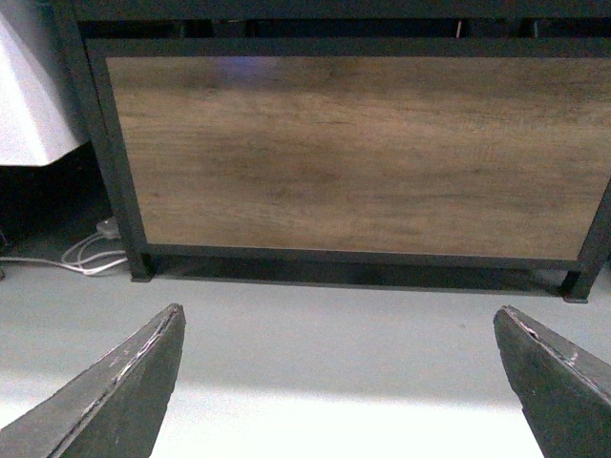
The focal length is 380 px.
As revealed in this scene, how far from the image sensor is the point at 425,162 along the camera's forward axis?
0.72 meters

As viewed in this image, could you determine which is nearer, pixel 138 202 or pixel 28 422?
pixel 28 422

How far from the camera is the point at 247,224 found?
31.88 inches

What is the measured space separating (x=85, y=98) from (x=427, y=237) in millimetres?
721

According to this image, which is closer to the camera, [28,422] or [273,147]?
[28,422]

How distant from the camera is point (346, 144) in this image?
27.84 inches

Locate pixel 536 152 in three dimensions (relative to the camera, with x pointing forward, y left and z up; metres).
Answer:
(0.695, -0.425, 0.150)

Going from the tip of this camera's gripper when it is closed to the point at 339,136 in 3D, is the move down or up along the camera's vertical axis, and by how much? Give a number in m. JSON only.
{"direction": "up", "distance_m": 0.201}

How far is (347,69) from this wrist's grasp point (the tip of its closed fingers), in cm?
63.0

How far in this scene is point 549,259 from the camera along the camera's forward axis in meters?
0.81

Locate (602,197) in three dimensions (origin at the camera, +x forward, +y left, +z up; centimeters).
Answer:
(72.9, -57.5, 6.9)

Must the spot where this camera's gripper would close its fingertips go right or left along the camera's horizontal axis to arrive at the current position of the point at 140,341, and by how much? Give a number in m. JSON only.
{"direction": "left", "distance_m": 0.043}

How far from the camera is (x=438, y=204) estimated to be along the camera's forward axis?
0.76 meters

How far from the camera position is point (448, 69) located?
2.104 feet

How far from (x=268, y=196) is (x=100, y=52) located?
0.39m

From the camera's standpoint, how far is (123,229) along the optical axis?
847mm

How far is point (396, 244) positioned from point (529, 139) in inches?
12.38

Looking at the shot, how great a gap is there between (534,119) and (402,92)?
9.53 inches

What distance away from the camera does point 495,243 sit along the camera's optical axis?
0.80 m

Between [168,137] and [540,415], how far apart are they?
2.448 ft

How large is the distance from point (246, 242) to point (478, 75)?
1.795 ft

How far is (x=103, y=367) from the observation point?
0.239 ft

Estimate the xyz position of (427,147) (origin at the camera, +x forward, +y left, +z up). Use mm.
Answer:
(701, -225, 160)

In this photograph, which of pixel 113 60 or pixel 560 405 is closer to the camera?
pixel 560 405

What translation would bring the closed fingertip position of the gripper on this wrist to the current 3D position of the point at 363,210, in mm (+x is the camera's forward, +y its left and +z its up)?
(674, -109, 70)
